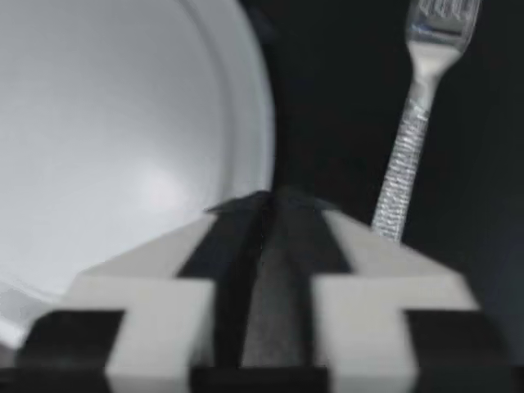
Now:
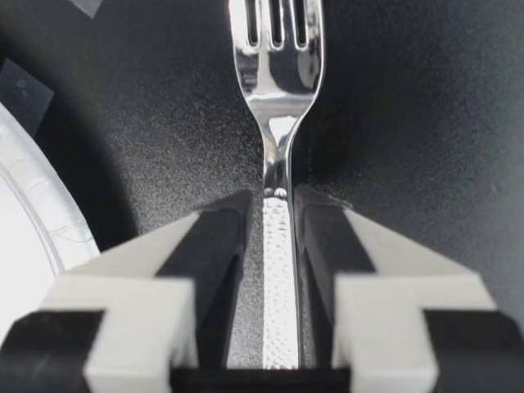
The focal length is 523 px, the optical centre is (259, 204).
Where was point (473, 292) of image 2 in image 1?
on the gripper
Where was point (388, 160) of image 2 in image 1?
[503, 97]
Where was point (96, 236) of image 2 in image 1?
[276, 133]
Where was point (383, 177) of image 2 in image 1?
[498, 109]
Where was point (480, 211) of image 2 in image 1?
out of view
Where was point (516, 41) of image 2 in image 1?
out of view
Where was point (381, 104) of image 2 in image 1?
[506, 56]
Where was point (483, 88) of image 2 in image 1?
out of view
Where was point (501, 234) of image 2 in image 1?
out of view
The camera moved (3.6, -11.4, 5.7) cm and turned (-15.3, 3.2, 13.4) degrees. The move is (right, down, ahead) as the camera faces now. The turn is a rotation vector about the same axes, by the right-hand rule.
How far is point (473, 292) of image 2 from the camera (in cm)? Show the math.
Same point in image 1: it moves with the camera, so can't triangulate
Depth by eye ≈ 6.5 cm
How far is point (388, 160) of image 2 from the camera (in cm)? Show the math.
Same point in image 1: (503, 97)
Lens distortion: small
Without the rotation = (503, 97) rotated by (15.3, -3.2, -13.4) degrees = (442, -113)
Parallax in y = -113 − 160 = -273 px
Pixels from centre = -113 − 204 = -317 px
Depth = (focal length × move down − pixels from centre × move ahead) ÷ parallax = (523 × (-11.4) − (-317) × 5.7) ÷ (-273) = (-5962.2 − (-1806.9)) ÷ (-273) = -4155.3 ÷ (-273) = 15.2 cm
